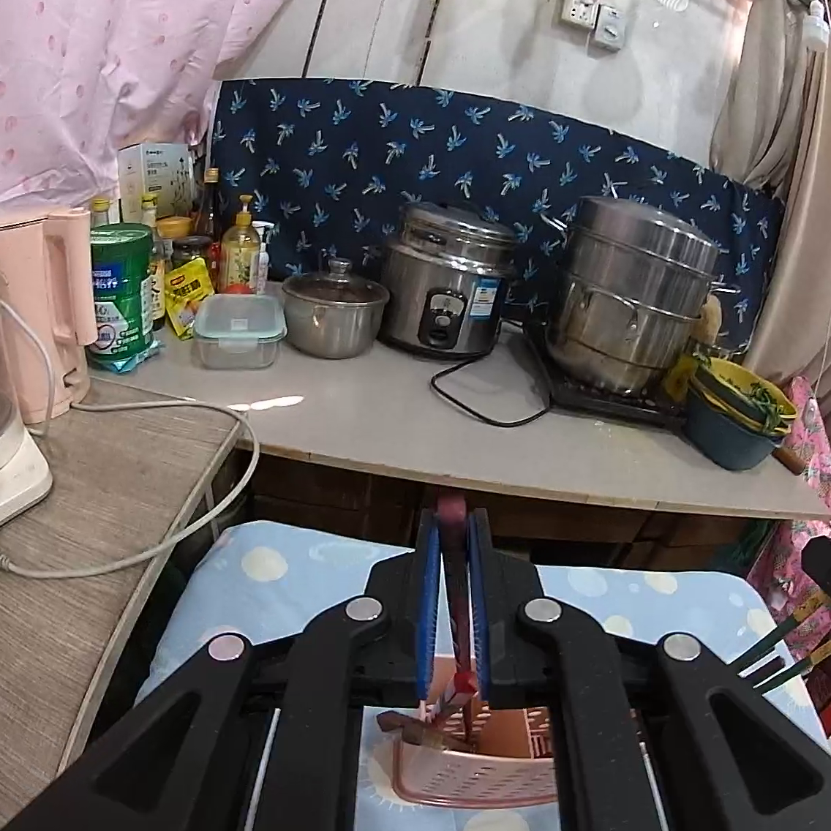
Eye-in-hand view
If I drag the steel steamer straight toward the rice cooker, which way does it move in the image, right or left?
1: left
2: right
1
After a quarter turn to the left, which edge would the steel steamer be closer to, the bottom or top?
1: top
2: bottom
1
